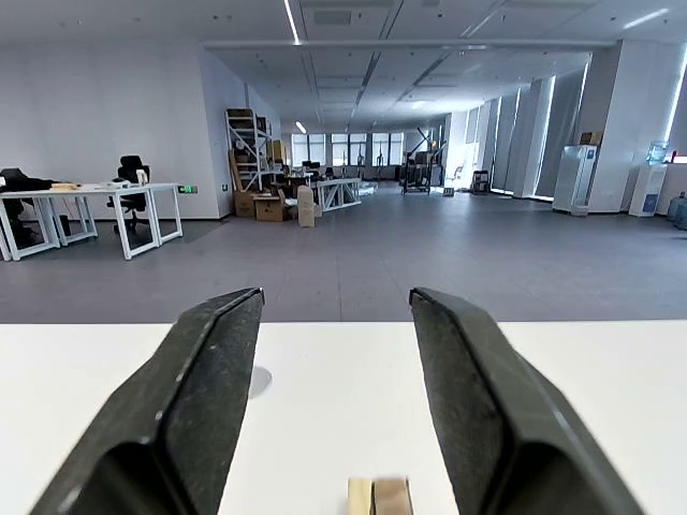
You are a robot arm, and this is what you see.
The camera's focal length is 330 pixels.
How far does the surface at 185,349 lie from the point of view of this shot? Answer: About 6 cm from the camera.
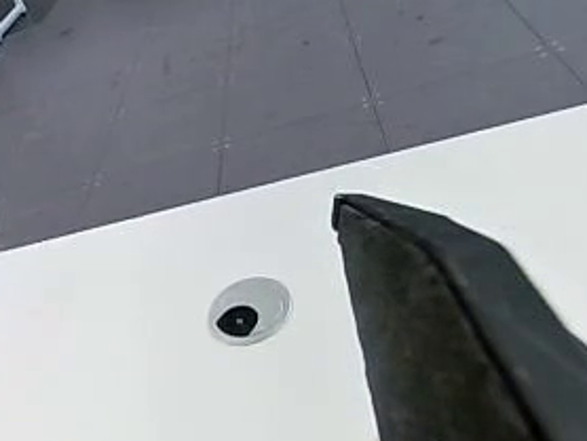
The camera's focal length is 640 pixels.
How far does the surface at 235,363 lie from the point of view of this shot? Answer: About 39 cm from the camera.
